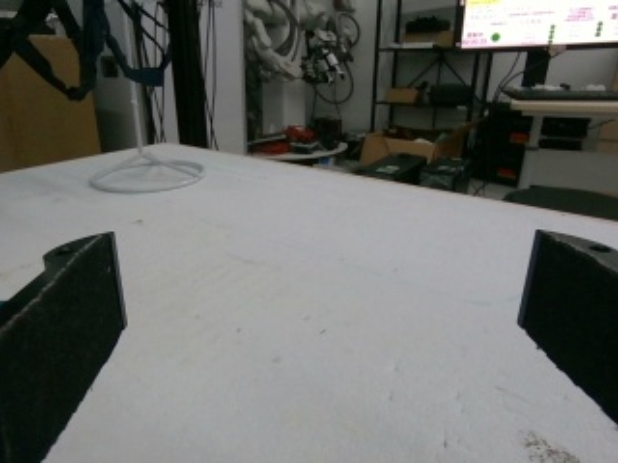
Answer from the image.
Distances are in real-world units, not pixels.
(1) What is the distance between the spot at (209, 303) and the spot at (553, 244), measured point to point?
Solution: Looks like 19 centimeters.
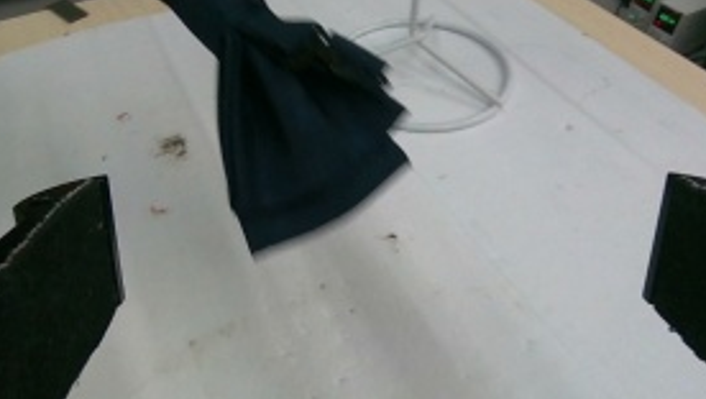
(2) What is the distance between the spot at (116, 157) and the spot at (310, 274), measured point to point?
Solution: Looks like 16 centimeters.
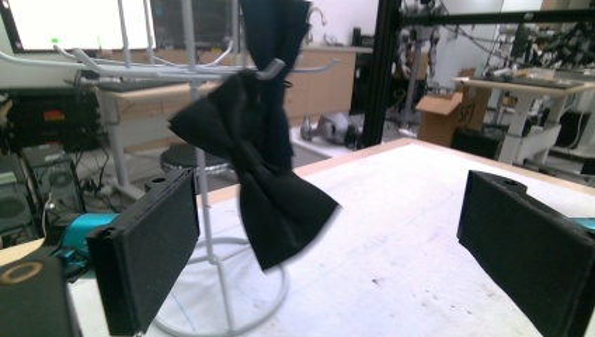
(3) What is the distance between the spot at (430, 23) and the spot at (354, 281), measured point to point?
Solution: Looks like 136 centimeters.
